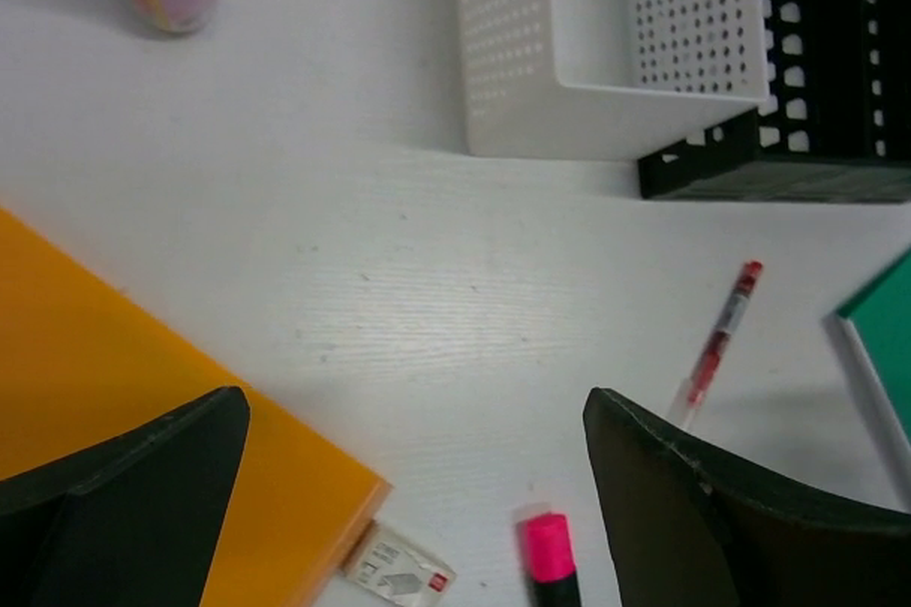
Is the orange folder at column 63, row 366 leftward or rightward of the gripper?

left

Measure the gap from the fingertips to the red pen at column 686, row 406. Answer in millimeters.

290

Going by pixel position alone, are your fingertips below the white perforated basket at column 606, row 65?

yes

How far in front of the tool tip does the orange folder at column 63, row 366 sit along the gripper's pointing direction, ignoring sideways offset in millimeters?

72

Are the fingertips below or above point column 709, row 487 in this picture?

above

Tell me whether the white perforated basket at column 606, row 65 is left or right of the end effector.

right

